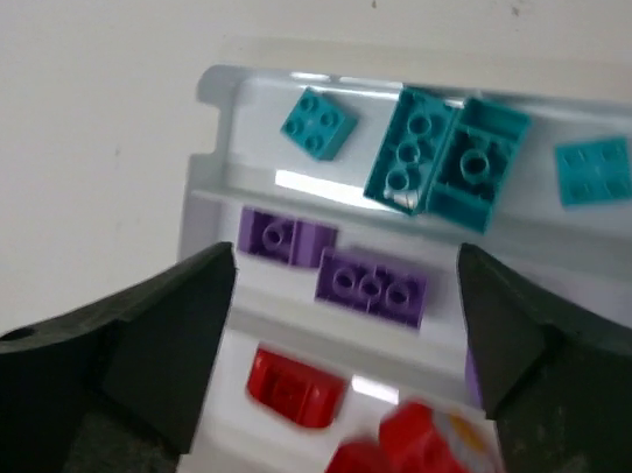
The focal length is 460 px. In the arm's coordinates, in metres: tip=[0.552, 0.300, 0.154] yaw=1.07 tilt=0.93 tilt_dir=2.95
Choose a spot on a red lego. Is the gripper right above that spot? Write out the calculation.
Red lego: at (301, 392)
Where the gripper would land: (431, 231)
Gap right in the picture ≈ -0.076 m
Gap up in the picture ≈ -0.099 m
Picture right, in the arm's axes = (cos(yaw), sin(yaw)) = (cos(1.07), sin(1.07)) = (0.480, 0.877)
Picture up, in the arm's axes = (-sin(yaw), cos(yaw)) = (-0.877, 0.480)
Move = gap right × picture right + gap up × picture up = -0.076 × (0.480, 0.877) + (-0.099) × (-0.877, 0.480) = (0.050, -0.114) m
Target = tip + move = (0.552, 0.300) + (0.050, -0.114) = (0.602, 0.186) m
Length of the move = √(0.050² + (-0.114)²) = 0.124 m
Lined up (within 0.02 m)? 0.124 ≥ 0.02, so no
